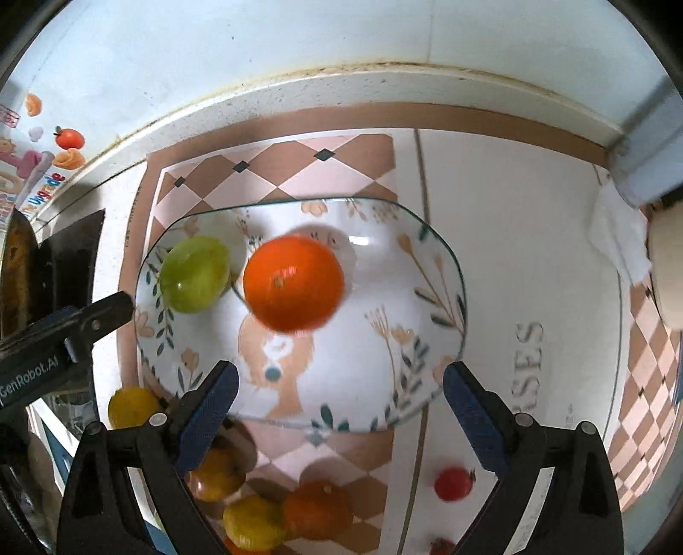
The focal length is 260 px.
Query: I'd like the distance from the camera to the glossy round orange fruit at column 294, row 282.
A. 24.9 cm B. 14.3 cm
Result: B
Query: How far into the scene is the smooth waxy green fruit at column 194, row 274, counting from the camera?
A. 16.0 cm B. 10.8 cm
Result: A
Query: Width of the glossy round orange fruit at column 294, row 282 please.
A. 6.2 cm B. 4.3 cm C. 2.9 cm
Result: A
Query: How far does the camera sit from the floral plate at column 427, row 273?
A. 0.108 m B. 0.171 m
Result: B
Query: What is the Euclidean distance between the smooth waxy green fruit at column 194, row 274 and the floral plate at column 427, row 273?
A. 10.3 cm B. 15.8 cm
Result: B
